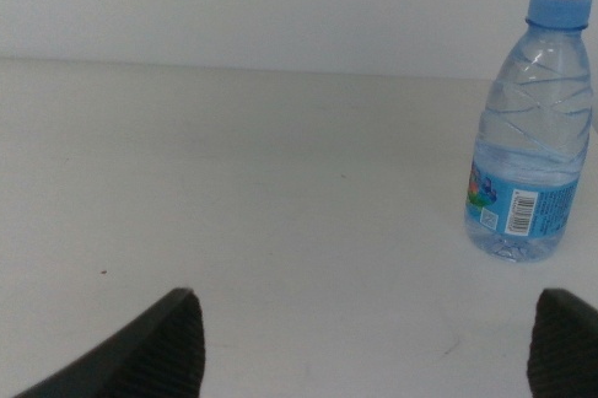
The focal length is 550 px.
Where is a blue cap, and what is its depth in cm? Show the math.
Position in the image: (558, 11)
Opposite edges: (530, 4), (589, 13)
Apparent span = sqrt((589 - 530)**2 + (13 - 4)**2) = 60 px
Real span ~ 3.0 cm
Depth = focal length * real span / apparent span = 550 * 3.0 / 60 = 27.5 cm
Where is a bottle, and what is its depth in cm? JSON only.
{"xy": [535, 117], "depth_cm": 31.5}
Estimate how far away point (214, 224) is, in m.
0.392
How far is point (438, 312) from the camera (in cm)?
32.7
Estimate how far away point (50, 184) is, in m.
0.426
